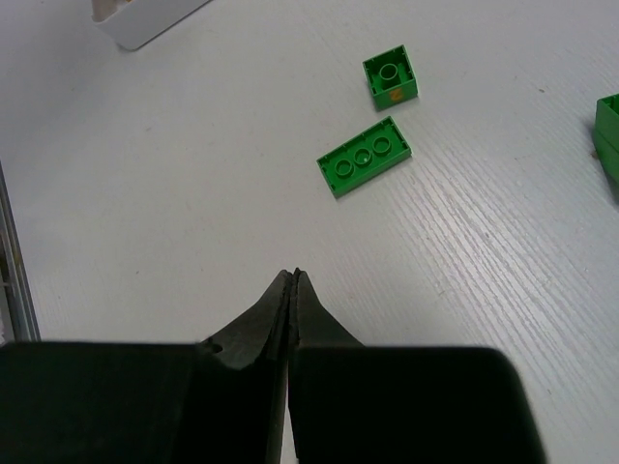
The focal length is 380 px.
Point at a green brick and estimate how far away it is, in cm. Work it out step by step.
Position in the image: (379, 147)
Edges: (326, 179), (401, 135)
Size in the image = √((401 − 326)² + (179 − 135)²) = 87 px
Physical size ≈ 6.4 cm
Depth = focal length × physical size ÷ size in the image = 380 × 6.4 ÷ 87 = 28.0 cm
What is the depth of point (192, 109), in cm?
36.4
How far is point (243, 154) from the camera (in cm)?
33.2
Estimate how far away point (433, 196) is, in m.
0.27
